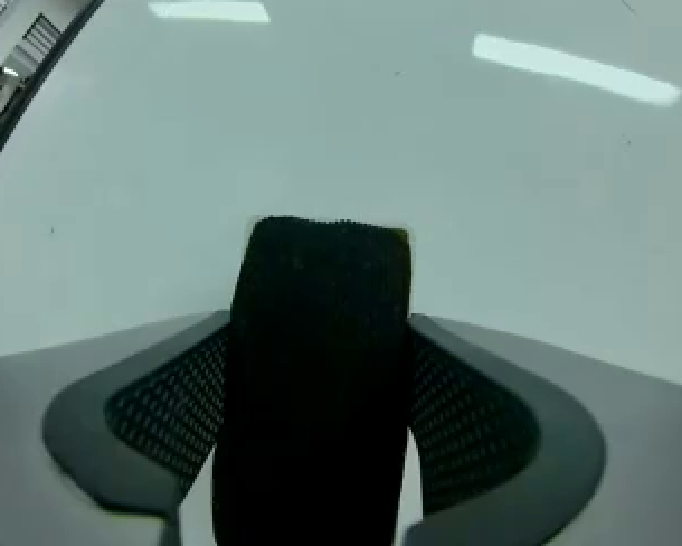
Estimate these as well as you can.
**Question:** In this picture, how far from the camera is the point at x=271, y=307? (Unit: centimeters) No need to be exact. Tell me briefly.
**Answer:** Roughly 10 centimeters.

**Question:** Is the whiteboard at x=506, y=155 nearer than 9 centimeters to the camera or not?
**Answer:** No.

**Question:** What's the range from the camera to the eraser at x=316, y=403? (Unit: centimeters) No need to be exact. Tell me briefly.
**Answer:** I'd say 9 centimeters.

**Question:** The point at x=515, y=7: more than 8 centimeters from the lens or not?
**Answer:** Yes.

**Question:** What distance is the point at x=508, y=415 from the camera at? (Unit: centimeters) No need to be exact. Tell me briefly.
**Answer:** Looks like 6 centimeters.

